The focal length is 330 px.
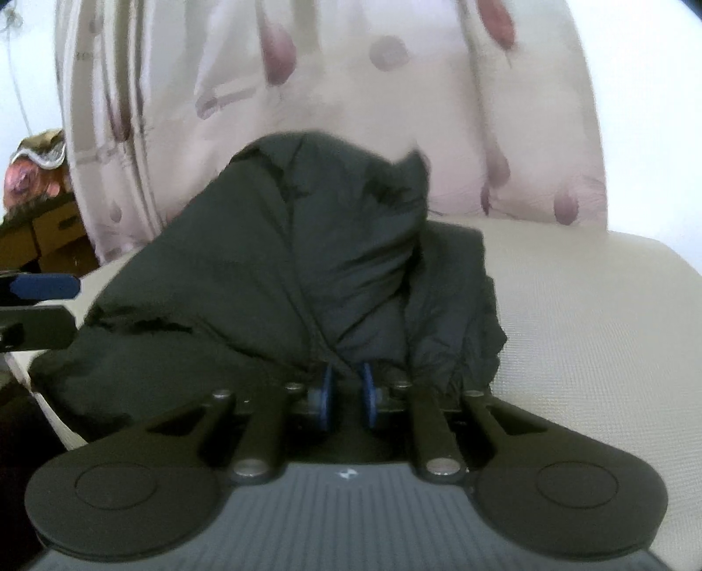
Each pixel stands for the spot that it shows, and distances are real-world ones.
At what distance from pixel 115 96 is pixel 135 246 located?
532 mm

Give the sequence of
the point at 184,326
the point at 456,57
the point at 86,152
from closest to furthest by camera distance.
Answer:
the point at 184,326
the point at 456,57
the point at 86,152

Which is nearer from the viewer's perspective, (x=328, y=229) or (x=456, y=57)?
(x=328, y=229)

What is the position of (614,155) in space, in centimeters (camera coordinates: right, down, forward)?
(49.2, -26.6, 42.1)

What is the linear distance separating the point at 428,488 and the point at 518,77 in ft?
1.978

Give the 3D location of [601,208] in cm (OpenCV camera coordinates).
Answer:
(48.3, -17.1, 48.0)

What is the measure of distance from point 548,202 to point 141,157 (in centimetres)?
99.7

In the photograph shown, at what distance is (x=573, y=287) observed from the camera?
328 millimetres

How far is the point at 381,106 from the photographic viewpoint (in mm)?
547

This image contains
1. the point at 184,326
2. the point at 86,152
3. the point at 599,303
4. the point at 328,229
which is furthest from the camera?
the point at 86,152

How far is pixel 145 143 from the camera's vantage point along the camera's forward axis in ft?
2.284

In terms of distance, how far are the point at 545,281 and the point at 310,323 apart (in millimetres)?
319

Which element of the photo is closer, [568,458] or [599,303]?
[568,458]

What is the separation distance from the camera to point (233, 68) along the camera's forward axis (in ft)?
1.961

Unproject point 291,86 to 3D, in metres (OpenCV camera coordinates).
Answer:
(-0.115, -0.406, 0.531)

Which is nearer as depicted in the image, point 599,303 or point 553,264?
point 599,303

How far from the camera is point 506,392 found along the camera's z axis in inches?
8.44

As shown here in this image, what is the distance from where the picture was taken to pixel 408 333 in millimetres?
158

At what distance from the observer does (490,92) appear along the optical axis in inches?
17.05

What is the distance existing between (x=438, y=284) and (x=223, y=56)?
791 millimetres

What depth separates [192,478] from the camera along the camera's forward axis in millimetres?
50

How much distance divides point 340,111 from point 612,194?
55.5 cm

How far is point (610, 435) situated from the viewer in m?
0.154
